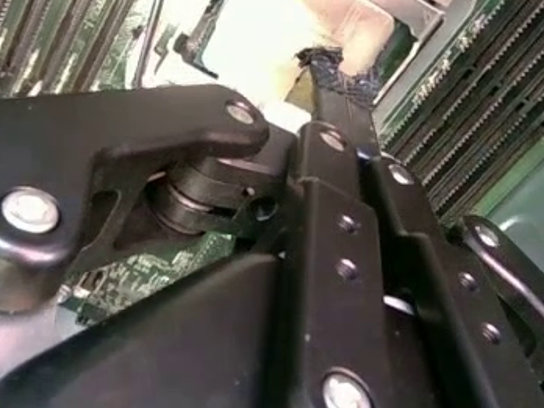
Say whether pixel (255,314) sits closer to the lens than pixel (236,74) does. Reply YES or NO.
YES.
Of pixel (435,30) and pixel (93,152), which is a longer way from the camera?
Pixel (435,30).
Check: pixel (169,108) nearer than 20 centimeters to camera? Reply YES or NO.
YES.
